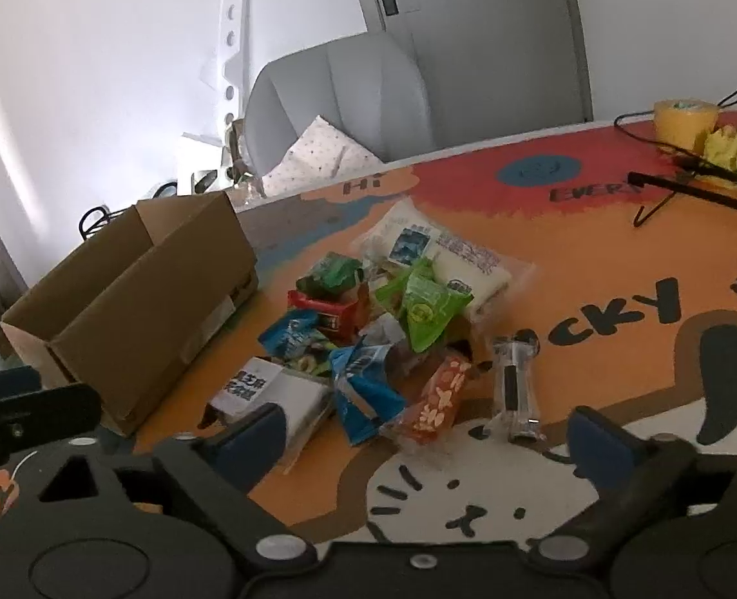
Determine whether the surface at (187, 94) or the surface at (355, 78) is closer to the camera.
The surface at (355, 78)
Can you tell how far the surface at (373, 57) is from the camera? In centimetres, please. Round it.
108 centimeters
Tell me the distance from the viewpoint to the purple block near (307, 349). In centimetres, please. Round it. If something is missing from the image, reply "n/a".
n/a
